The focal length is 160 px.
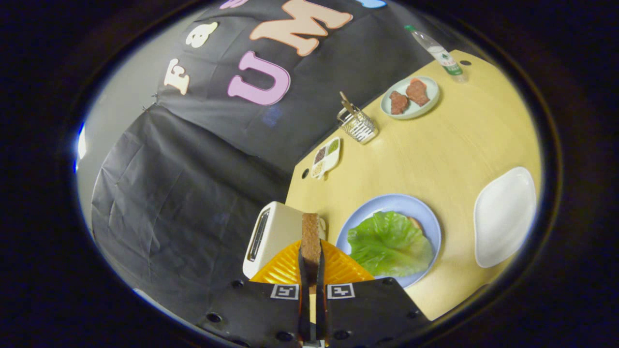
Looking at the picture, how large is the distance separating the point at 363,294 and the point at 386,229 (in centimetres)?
20.6

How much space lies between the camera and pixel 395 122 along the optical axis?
1.274ft

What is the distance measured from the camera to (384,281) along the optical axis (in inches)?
2.54

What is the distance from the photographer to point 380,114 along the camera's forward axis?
47.1 centimetres

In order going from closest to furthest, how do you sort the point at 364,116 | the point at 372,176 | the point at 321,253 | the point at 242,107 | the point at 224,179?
the point at 321,253 → the point at 372,176 → the point at 364,116 → the point at 242,107 → the point at 224,179

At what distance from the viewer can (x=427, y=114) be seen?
290 millimetres

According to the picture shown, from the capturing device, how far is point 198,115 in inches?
29.48

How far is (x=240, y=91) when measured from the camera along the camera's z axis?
648mm

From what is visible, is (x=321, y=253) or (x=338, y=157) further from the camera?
(x=338, y=157)

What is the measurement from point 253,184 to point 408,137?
2.766ft

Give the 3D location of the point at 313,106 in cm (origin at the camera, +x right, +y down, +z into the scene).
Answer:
(-0.6, -42.3, 71.7)

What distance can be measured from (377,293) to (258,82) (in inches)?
35.18

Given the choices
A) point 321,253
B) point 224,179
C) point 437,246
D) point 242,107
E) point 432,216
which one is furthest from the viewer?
point 224,179

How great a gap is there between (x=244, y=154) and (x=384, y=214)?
36.35 inches

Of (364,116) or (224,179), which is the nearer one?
(364,116)

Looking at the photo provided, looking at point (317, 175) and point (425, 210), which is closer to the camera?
point (425, 210)

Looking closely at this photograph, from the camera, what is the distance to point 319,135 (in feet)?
2.775

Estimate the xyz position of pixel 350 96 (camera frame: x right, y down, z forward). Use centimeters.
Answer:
(17.1, -45.5, 64.6)

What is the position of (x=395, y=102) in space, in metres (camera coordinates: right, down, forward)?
(0.254, -0.277, 0.392)

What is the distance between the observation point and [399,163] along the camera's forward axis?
319 mm

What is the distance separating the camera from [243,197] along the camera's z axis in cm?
84.1

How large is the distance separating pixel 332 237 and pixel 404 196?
22.2 cm

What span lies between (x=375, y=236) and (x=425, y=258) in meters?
0.108
